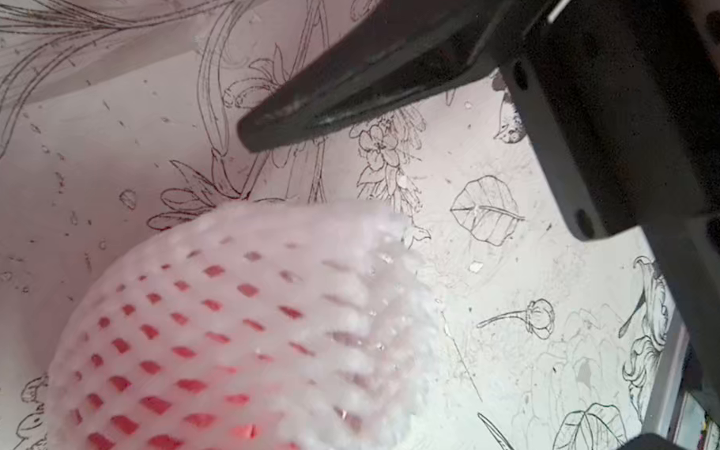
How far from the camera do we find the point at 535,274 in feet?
0.939

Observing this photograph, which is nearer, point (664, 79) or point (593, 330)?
point (664, 79)

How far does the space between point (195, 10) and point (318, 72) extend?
0.375ft

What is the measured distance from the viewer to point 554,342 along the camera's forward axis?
11.37 inches

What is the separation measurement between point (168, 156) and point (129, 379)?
99 mm

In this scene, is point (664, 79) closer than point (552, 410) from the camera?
Yes

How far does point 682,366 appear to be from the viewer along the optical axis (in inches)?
13.80

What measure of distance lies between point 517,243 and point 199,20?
0.184 metres

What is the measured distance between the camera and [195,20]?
0.196m

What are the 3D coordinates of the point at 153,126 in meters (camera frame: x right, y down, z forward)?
(-0.075, -0.033, 0.183)

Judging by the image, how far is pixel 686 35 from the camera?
0.110m

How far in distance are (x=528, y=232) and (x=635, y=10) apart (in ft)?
0.604

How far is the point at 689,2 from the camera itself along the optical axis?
4.16 inches

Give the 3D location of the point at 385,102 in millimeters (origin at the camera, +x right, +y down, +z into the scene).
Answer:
(6, -29, 134)

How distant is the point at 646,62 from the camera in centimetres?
11.1

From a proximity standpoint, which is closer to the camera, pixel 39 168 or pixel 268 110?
pixel 268 110

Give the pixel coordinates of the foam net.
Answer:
(228, 356)

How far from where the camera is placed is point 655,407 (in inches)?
13.01
